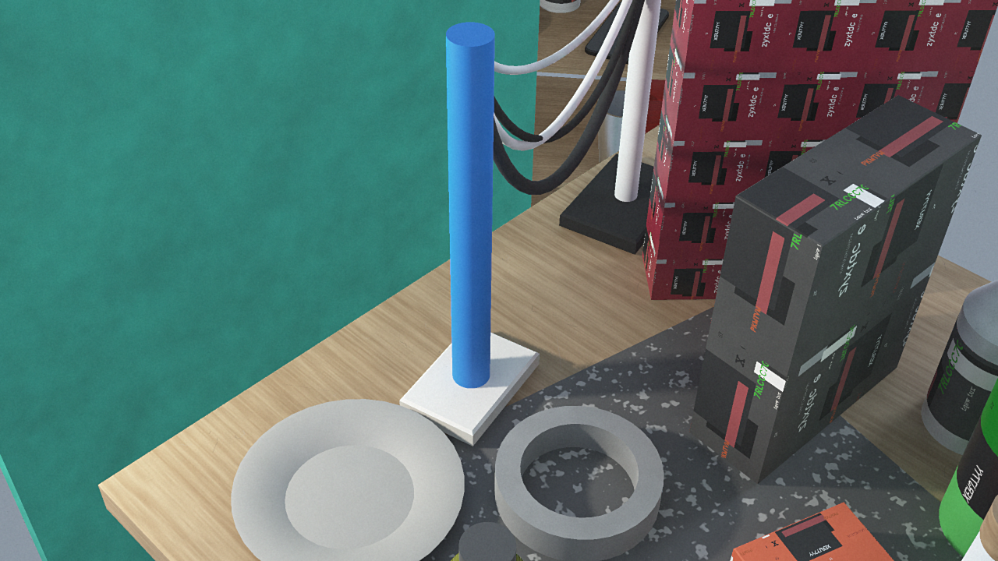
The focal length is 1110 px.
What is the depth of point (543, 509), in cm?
69.1
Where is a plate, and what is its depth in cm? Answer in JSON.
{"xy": [348, 485], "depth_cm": 72.8}
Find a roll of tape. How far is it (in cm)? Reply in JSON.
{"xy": [573, 531], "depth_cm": 68.0}
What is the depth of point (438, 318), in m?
0.85
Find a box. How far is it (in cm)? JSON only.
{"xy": [826, 280], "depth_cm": 63.1}
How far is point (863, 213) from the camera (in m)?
0.62
